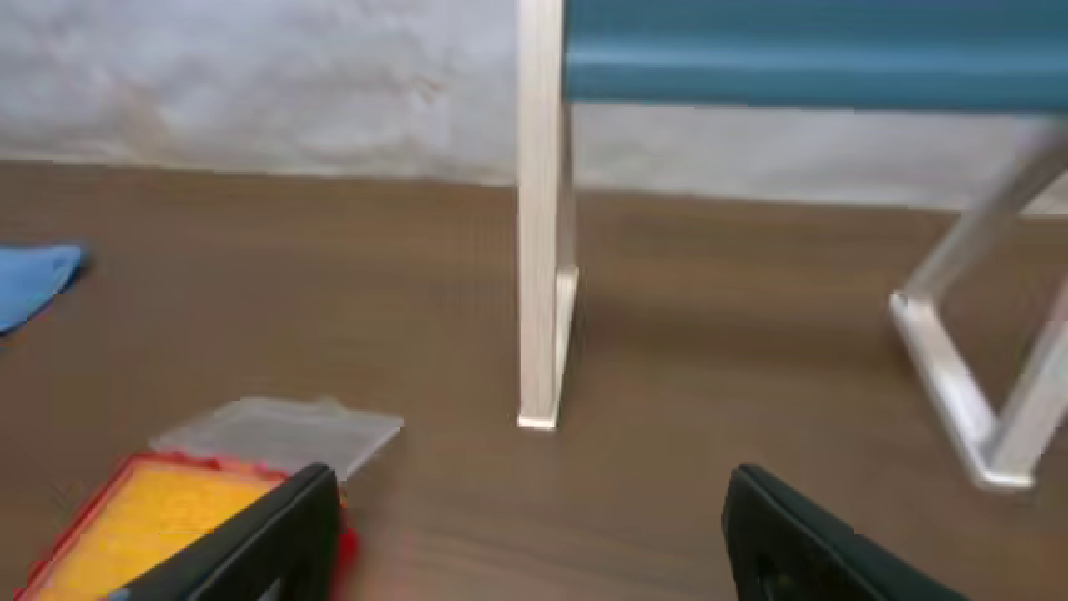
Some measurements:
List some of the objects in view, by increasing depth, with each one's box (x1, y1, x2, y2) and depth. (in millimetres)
blue cloth: [564, 0, 1068, 112], 234 mm
blue bench: [517, 0, 1068, 489], 235 mm
red and yellow box: [15, 454, 355, 601], 279 mm
clear plastic lid: [149, 397, 404, 481], 371 mm

